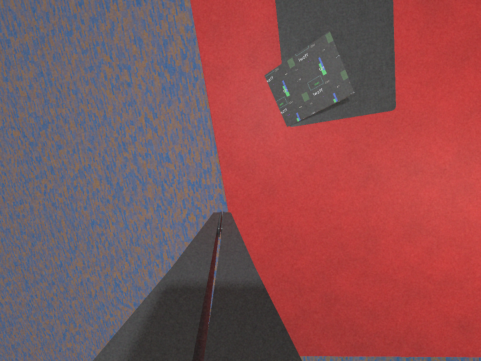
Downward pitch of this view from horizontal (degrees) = 78
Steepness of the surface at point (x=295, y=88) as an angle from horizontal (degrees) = 15
